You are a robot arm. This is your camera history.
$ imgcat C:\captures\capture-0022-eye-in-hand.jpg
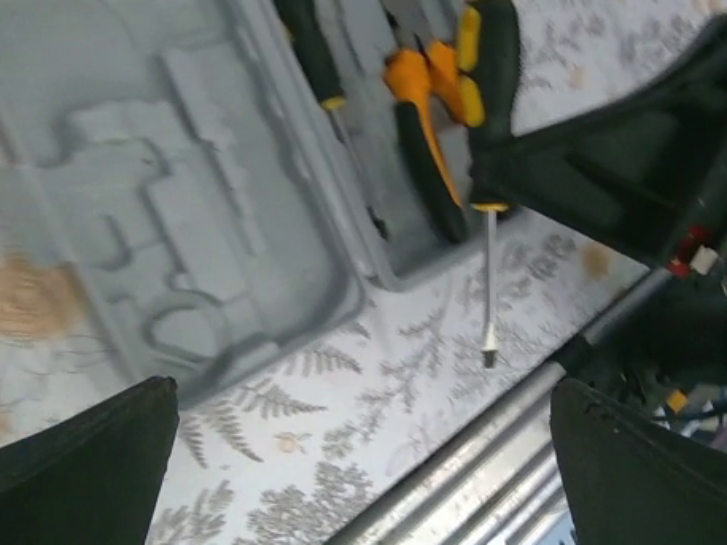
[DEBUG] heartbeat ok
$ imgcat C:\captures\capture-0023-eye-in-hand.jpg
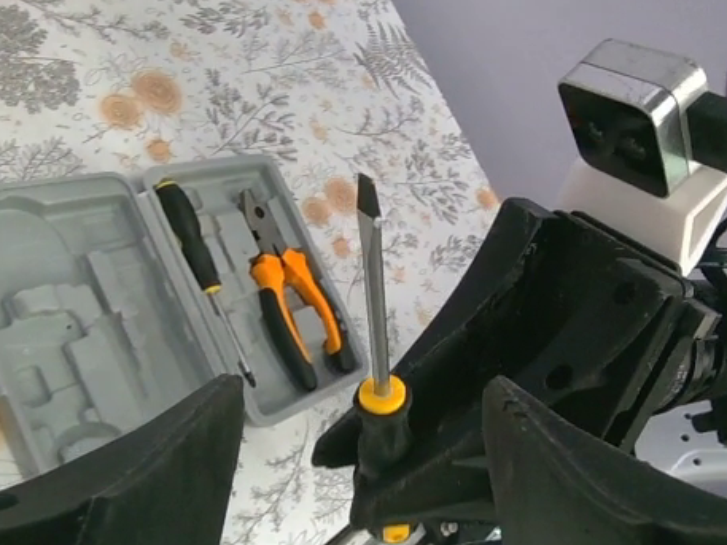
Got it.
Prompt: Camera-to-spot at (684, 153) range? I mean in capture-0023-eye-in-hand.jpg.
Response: 7.6 inches from the camera.

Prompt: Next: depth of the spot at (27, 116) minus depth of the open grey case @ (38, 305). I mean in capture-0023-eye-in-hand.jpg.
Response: Roughly 2.6 inches farther from the camera.

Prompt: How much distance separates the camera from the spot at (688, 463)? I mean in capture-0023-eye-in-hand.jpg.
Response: I'd say 16.9 inches.

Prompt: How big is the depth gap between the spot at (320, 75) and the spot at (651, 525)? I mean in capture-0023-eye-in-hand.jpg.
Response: 22.7 inches more distance.

